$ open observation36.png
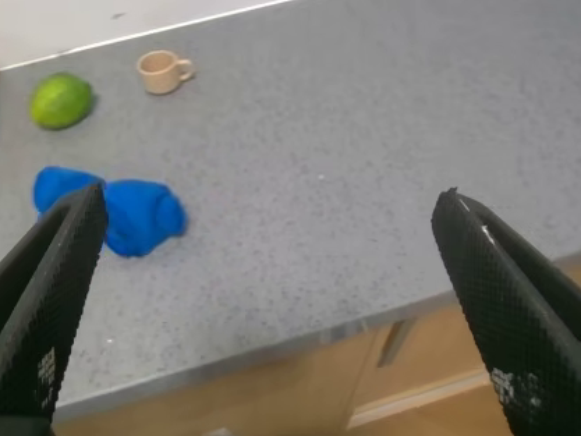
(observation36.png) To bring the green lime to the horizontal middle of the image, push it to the right.
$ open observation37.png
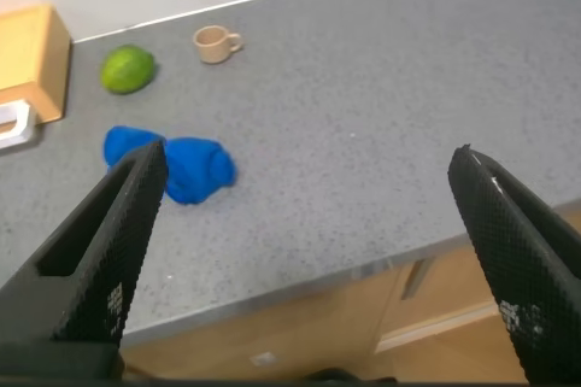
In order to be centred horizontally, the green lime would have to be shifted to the right.
